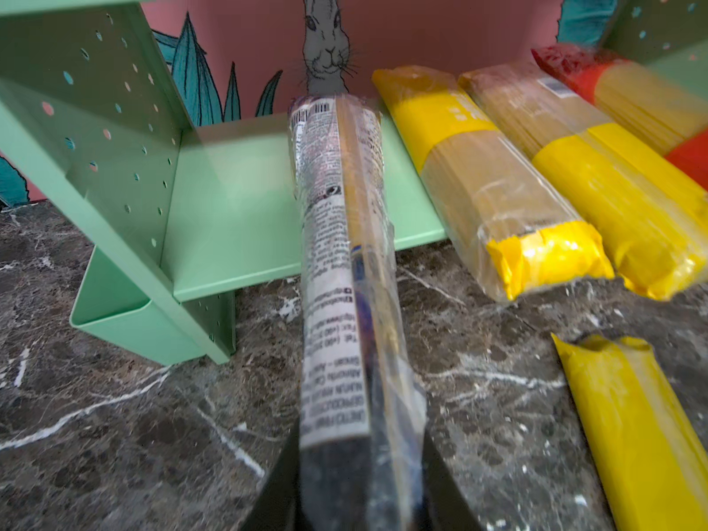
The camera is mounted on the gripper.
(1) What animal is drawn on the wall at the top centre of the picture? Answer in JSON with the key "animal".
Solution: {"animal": "rabbit"}
(2) Guess how far the surface at (626, 465) is from the lens. (in inches) Tell me briefly.
Solution: About 8.6 inches from the camera.
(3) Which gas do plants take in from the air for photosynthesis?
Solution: Carbon dioxide
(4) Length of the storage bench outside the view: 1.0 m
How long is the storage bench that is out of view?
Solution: The storage bench is 1.0 m long.
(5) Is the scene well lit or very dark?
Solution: Well lit
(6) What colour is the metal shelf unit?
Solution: Light green
(7) Depth-wise, which is further back, the shelf at pixel (228, 198) or the surface at (536, 316)? Tell me briefly.
Solution: The surface at (536, 316) is further away.
(8) The surface at (566, 457) or the surface at (317, 337), which one's closer? Tell me briefly.
Solution: It's the surface at (317, 337).
